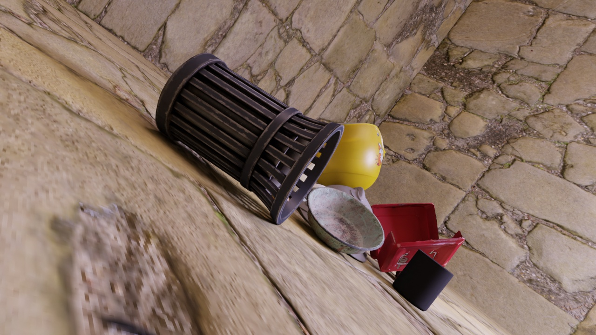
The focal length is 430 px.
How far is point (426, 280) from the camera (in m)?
0.80
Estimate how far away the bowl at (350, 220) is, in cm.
76.9
